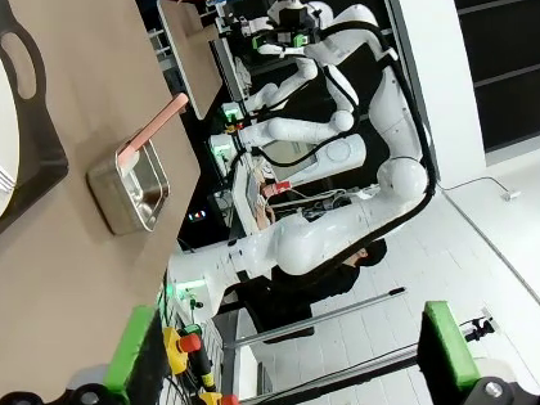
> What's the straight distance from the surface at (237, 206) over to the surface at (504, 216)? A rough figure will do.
about 10ft
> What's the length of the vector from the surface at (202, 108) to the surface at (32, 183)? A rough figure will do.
about 6ft
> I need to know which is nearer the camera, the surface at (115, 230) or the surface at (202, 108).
the surface at (115, 230)
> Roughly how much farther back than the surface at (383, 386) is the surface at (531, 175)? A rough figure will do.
about 5ft
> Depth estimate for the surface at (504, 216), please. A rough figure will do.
about 13ft
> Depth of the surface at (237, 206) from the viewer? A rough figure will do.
about 8ft
